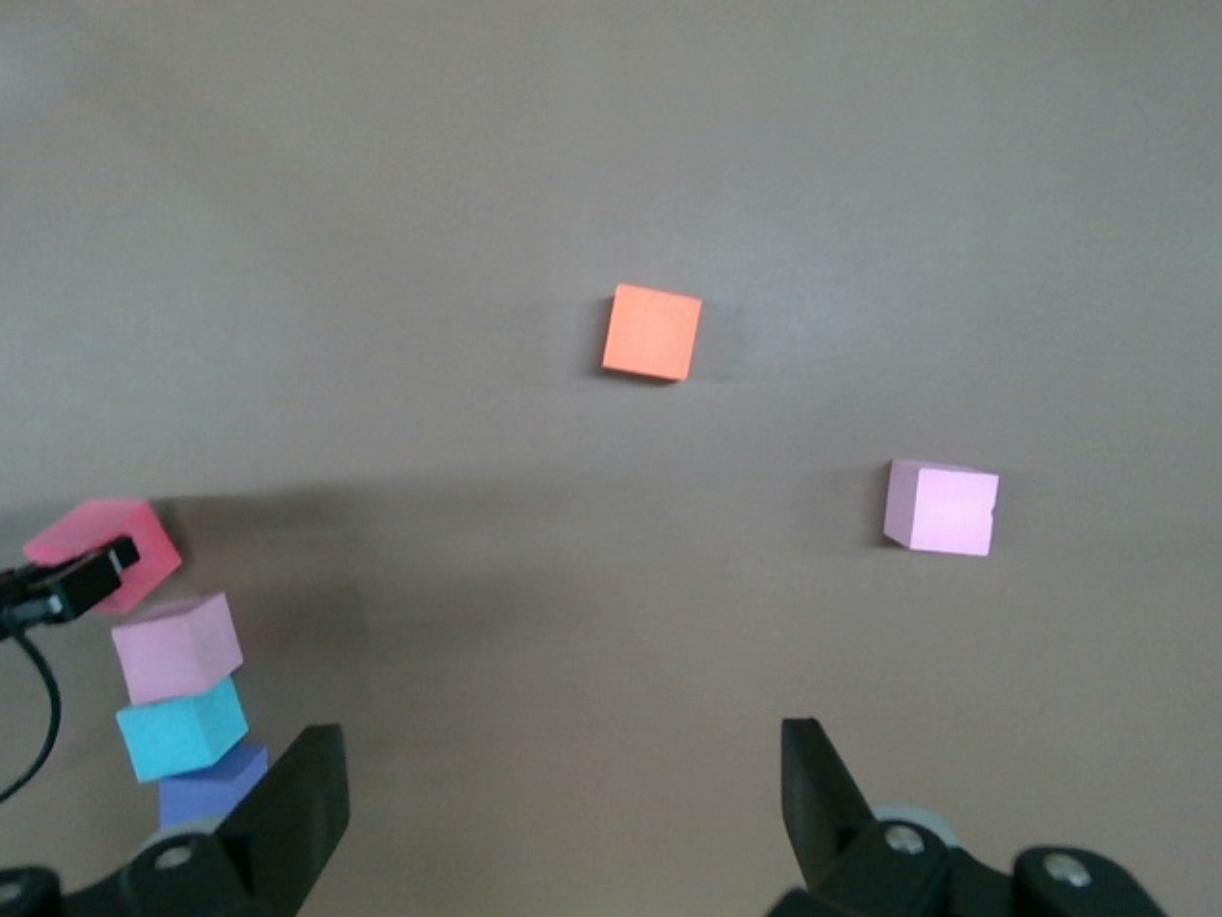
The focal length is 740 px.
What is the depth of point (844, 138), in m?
0.58
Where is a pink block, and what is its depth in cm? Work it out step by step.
Pixel: (940, 505)
Edge pixels: (889, 502), (991, 514)
Span in pixels = √((991 − 889)² + (514 − 502)²) = 103 px
True span ≈ 7.3 cm
Distance from the camera = focal length × true span ÷ span in pixels = 740 × 7.3 ÷ 103 = 52.4 cm
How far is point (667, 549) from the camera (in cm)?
61.0
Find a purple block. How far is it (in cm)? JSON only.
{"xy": [180, 648], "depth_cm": 54.7}
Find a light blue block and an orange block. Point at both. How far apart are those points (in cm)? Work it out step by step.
Light blue block: pixel (176, 736), depth ≈ 55.6 cm
Orange block: pixel (652, 339), depth ≈ 53.5 cm
Gap in the image plane ≈ 46.7 cm
Depth gap = 55.6 − 53.5 = 2.1 cm
Distance = √(gap in the image plane² + depth gap²) = √(46.7² + 2.1²) = 46.7 cm
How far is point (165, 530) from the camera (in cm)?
61.1
